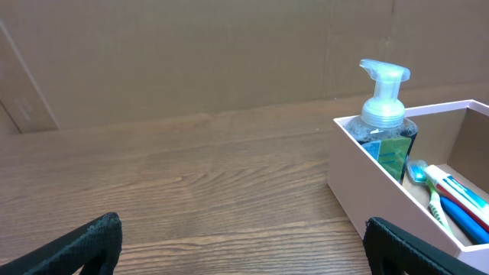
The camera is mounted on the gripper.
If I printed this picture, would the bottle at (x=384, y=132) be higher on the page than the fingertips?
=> yes
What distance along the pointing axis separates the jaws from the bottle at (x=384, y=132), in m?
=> 0.168
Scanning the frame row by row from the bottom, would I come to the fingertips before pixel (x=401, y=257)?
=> no
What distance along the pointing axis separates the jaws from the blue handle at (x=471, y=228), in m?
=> 0.119
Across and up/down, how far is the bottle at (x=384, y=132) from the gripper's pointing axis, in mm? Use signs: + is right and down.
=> [+148, +38]
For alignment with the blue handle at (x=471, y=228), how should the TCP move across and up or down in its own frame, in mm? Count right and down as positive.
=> [+235, +124]
